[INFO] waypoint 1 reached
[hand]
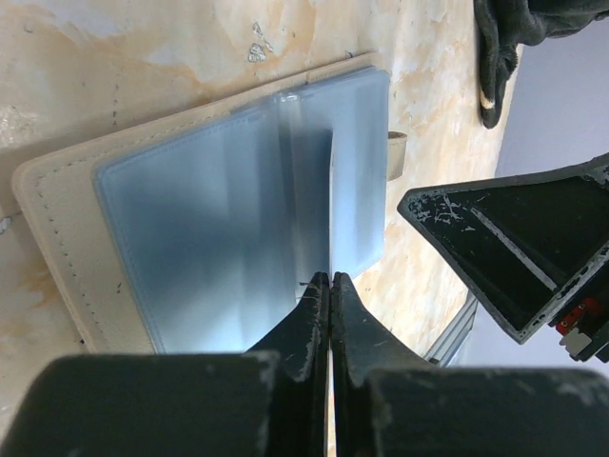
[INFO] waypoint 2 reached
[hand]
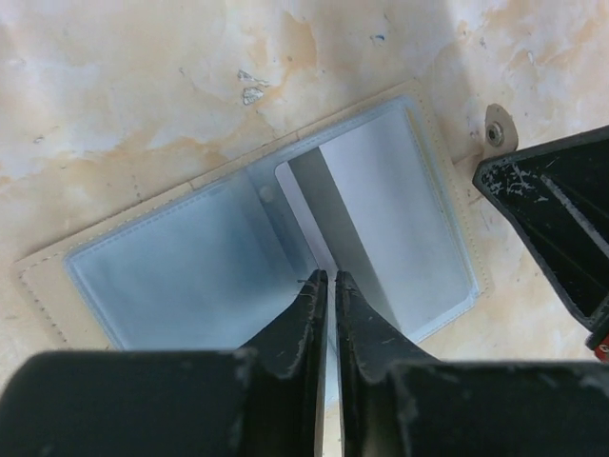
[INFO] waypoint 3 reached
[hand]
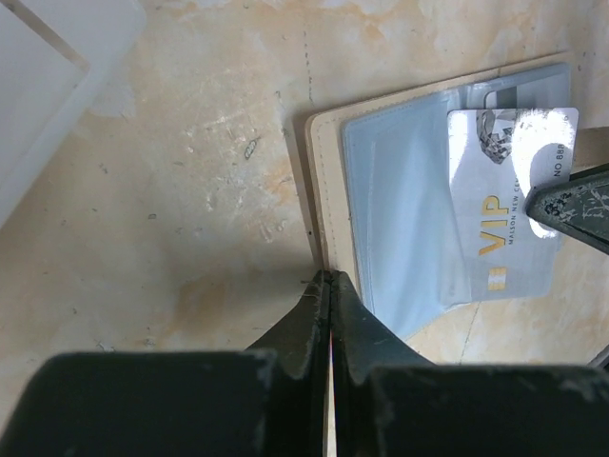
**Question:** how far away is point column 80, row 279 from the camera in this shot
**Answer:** ~114 mm.

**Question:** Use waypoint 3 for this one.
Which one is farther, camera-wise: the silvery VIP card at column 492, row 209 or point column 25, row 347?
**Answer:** The silvery VIP card at column 492, row 209.

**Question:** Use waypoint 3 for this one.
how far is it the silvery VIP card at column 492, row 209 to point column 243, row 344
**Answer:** ~115 mm.

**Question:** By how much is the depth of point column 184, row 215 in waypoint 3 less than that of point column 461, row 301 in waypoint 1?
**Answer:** 417 mm.

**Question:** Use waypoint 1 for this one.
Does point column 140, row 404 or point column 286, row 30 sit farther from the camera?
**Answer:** Point column 286, row 30.

